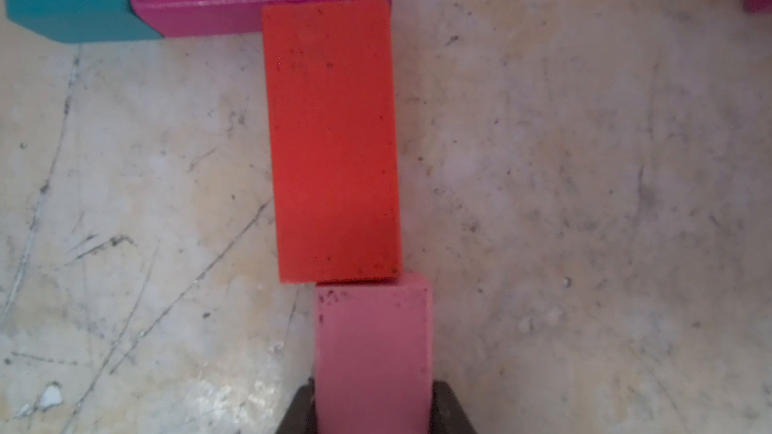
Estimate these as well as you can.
[request] lateral offset of the red-orange block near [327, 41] from the end effector's fingertips.
[reply] Roughly 10 mm left.
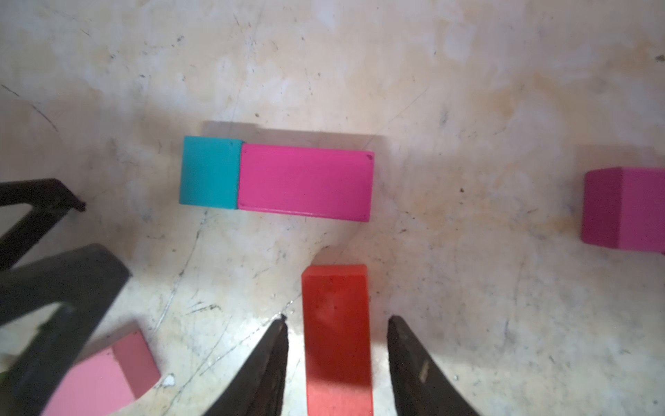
[request] lateral offset of the pink block near [301, 181] from the end effector's fingertips.
[reply] Roughly 15 mm left.
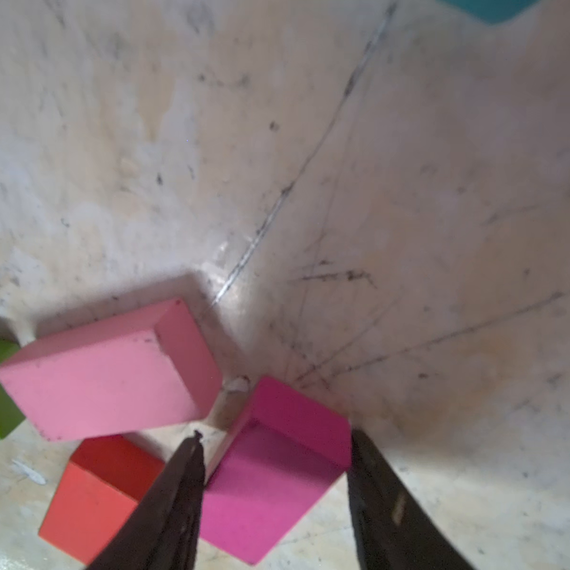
[request] lateral offset of the pink block near [120, 375] from the end effector's fingertips.
[reply] Roughly 39 mm left.
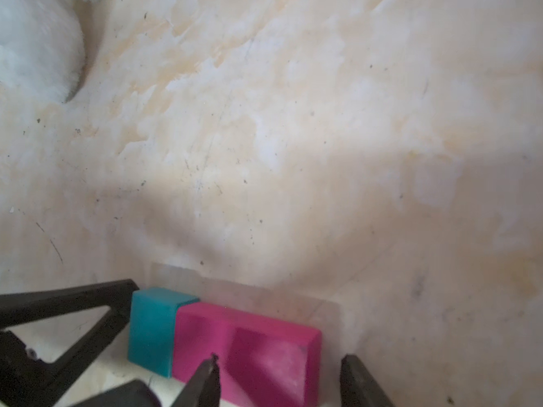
[request] lateral offset of the teal block near [157, 303] from the end effector's fingertips.
[reply] Roughly 53 mm left.
